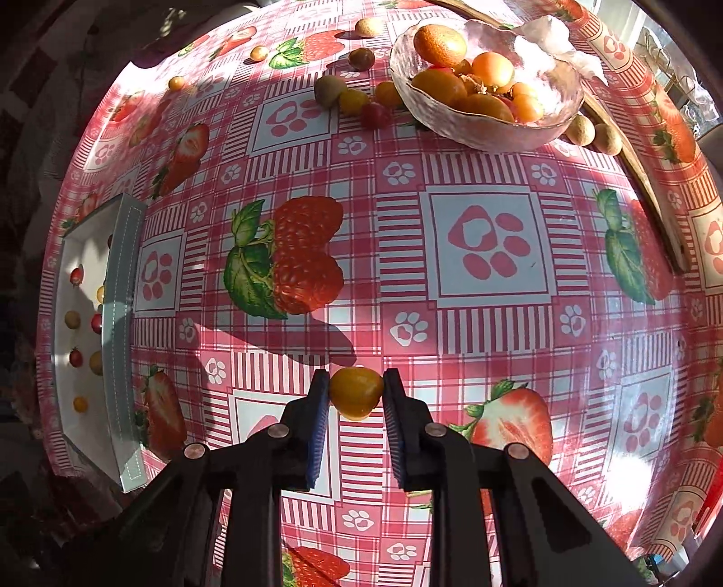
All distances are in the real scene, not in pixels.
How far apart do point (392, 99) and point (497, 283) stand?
0.143 meters

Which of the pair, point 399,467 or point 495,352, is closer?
point 399,467

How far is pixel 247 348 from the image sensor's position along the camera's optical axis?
16.9cm

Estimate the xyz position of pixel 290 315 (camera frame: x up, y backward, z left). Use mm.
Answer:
(-5, -165, 38)

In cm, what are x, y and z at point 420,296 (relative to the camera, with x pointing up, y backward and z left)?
(0.6, -14.8, -3.6)

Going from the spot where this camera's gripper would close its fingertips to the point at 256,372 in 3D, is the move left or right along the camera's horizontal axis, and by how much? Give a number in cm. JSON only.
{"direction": "left", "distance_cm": 6.3}

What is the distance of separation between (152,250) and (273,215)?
0.438 feet

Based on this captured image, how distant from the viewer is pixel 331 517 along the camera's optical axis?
0.474ft

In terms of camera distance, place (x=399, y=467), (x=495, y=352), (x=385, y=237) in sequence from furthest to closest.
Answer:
1. (x=385, y=237)
2. (x=495, y=352)
3. (x=399, y=467)

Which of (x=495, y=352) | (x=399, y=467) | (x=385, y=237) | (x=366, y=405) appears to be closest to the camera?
(x=399, y=467)

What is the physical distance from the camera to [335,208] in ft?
0.543

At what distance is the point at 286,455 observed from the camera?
0.221ft

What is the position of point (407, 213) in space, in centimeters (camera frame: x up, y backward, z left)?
(5.5, -15.5, -3.1)

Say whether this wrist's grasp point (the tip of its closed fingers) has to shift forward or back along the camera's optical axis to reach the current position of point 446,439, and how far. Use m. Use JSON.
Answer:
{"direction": "back", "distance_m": 0.061}

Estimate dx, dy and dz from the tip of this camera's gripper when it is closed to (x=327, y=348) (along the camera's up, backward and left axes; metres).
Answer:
(0.013, -0.028, 0.017)

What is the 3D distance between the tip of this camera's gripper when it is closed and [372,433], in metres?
0.039

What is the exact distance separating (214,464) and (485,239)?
0.533 feet

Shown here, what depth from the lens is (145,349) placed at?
0.637 ft

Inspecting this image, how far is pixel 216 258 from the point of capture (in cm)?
18.3

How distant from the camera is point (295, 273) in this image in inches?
6.57

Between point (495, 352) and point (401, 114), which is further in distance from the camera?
point (401, 114)

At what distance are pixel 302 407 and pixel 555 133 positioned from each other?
0.183 meters

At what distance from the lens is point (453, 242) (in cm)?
14.7

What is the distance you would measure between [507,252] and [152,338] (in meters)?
0.272

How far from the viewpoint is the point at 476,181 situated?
0.483 feet

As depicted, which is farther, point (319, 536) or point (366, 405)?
point (319, 536)

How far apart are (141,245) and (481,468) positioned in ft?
1.008
